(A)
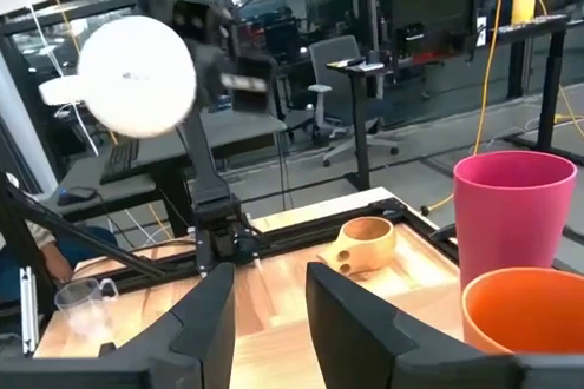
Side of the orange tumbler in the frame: right.
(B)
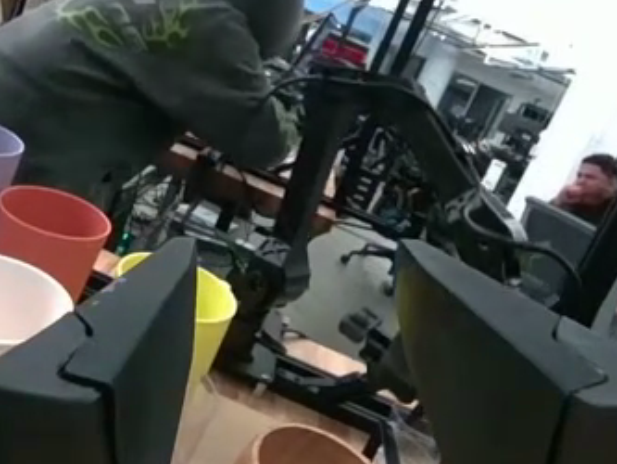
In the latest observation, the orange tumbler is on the left.
